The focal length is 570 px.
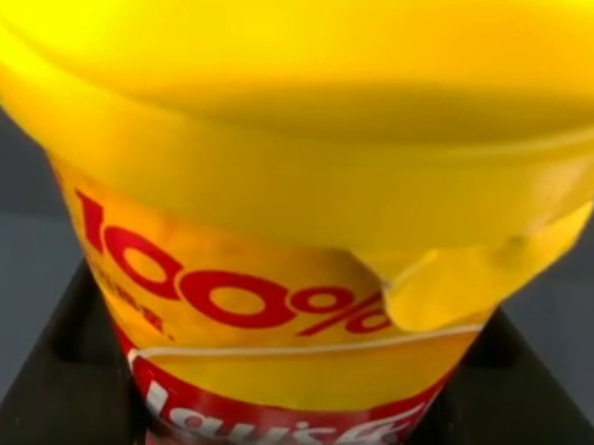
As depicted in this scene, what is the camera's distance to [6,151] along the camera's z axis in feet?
0.970

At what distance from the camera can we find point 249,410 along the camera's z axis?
0.237 ft

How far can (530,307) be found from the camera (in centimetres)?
29.4

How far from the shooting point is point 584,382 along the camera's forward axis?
0.272 metres

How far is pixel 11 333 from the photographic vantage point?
0.230 metres
